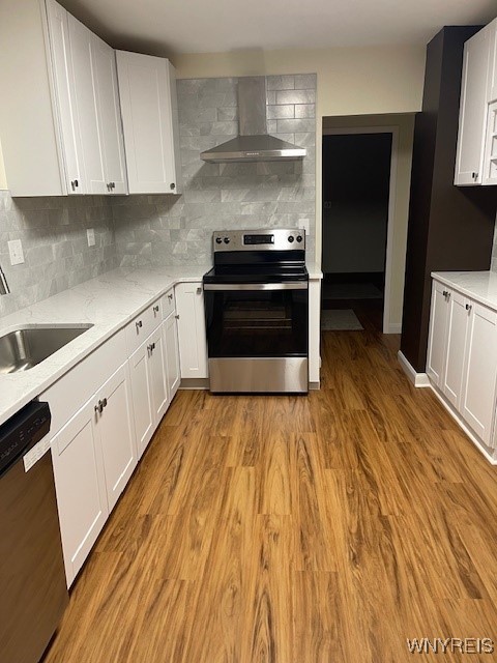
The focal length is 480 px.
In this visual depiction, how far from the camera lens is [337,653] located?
1.54m

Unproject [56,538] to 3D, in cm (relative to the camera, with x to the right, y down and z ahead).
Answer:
(-61, 66, 153)

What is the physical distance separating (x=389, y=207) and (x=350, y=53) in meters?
1.47

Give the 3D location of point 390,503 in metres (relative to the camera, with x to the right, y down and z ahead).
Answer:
(0.67, 0.82, 2.27)

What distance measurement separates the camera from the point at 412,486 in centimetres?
240

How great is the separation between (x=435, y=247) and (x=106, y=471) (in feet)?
8.26

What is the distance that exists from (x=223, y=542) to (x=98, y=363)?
93 centimetres

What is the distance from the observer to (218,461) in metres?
2.68

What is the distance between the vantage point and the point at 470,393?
2.74 metres

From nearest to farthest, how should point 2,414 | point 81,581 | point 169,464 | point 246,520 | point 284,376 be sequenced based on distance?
point 2,414
point 81,581
point 246,520
point 169,464
point 284,376

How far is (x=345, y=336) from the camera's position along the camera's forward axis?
4.88 metres

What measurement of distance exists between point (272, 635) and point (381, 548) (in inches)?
24.1

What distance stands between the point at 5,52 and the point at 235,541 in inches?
96.1

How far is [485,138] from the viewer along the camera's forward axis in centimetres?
272

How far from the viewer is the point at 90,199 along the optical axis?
3.39m

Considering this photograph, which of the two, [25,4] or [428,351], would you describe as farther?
[428,351]

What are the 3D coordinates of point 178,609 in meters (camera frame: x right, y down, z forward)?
(-0.25, 1.00, 1.72)

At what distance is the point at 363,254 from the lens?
7.39 metres

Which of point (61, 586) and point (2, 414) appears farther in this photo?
point (61, 586)

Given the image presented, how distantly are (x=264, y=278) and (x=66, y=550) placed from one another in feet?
6.73

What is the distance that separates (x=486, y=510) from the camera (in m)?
2.20

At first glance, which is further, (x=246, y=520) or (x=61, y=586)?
(x=246, y=520)

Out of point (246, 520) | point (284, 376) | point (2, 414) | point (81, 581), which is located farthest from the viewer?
point (284, 376)
